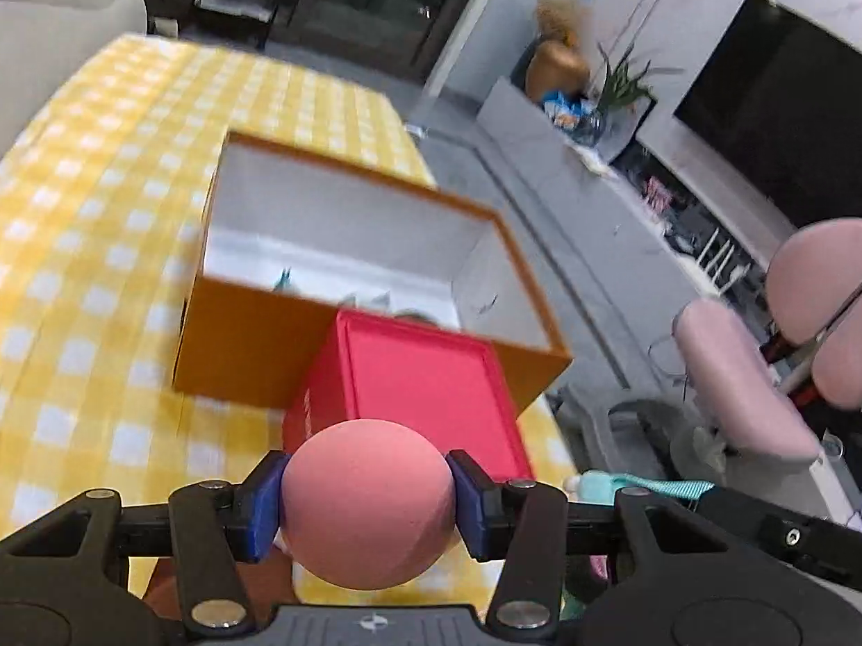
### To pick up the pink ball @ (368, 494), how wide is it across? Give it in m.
0.042 m

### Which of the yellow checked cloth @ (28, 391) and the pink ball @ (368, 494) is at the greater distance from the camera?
the yellow checked cloth

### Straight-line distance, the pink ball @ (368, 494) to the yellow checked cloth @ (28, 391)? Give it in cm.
31.1 cm

